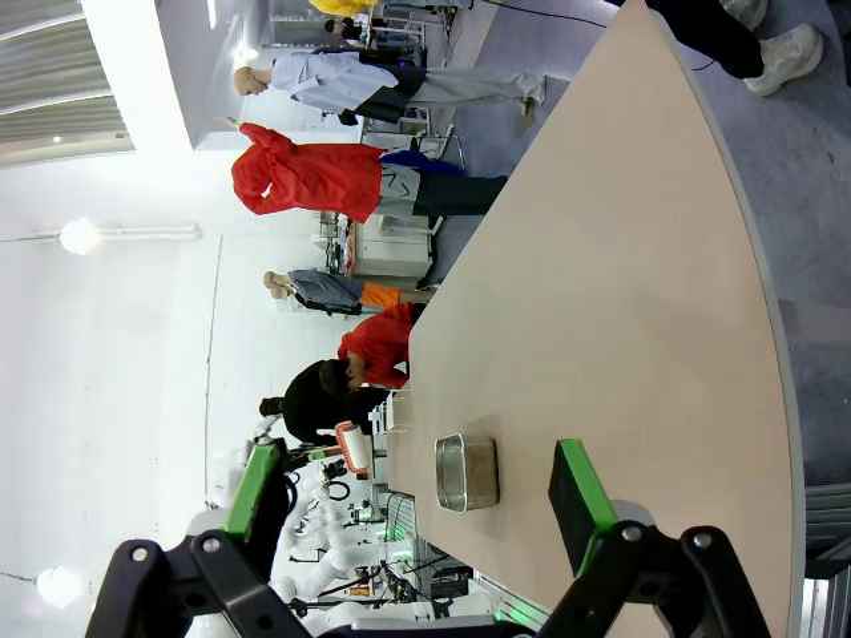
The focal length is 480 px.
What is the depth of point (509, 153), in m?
2.927
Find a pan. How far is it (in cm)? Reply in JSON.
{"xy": [466, 471], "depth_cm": 69.0}
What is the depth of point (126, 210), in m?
4.446
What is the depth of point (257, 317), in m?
4.966
